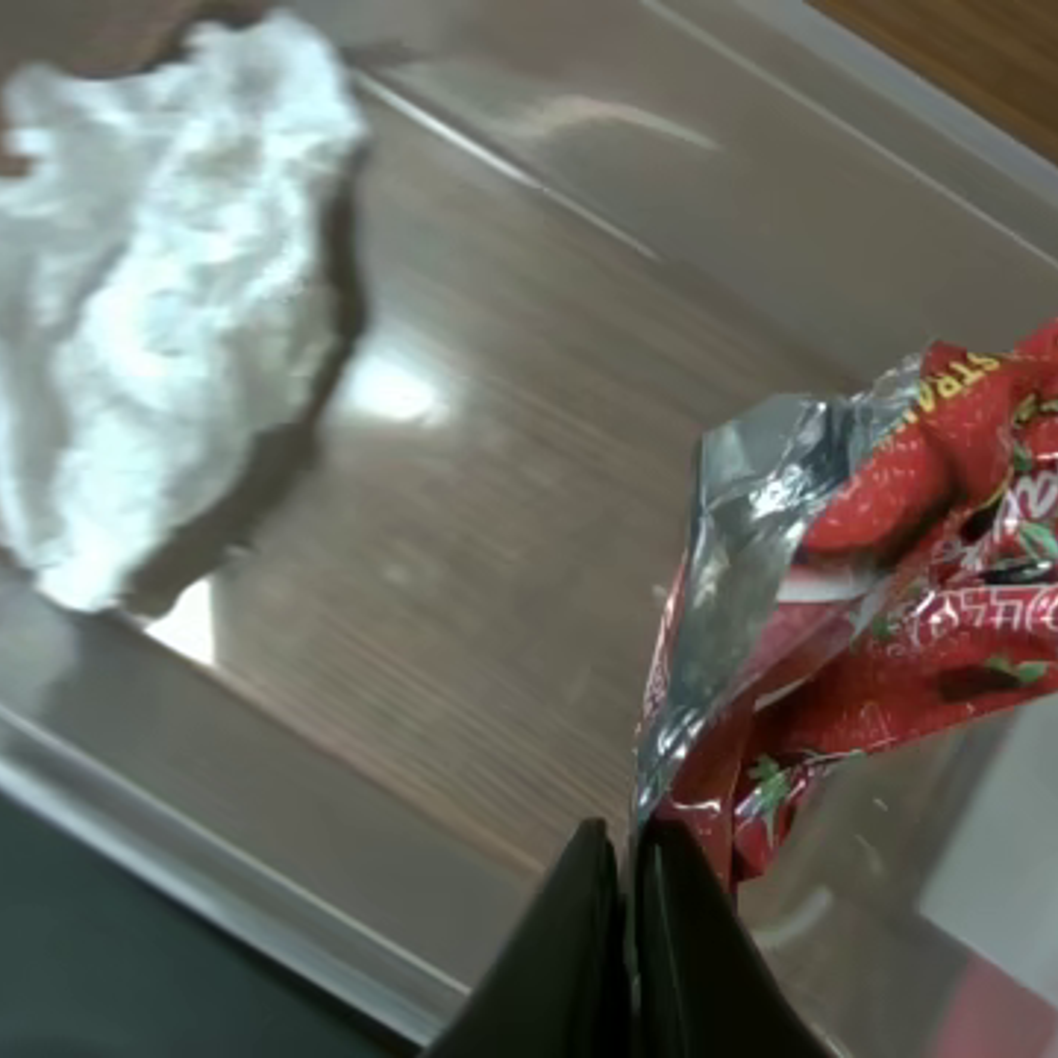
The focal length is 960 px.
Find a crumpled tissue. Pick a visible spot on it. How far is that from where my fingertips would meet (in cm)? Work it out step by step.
Where the fingertips would meet: pixel (630, 869), depth ≈ 9.5 cm
Crumpled tissue: pixel (168, 295), depth ≈ 22.4 cm
Forward = object depth - fingertip depth = 22.4 - 9.5 = 12.9 cm
Right of the fingertips ≈ -11.0 cm
Down from the fingertips ≈ -9.0 cm
Distance = √(forward² + right² + down²) = √(12.9² + (-11.0)² + (-9.0)²) = 19.2 cm
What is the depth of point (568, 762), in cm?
24.9
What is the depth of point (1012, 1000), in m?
0.251
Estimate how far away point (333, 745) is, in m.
0.242
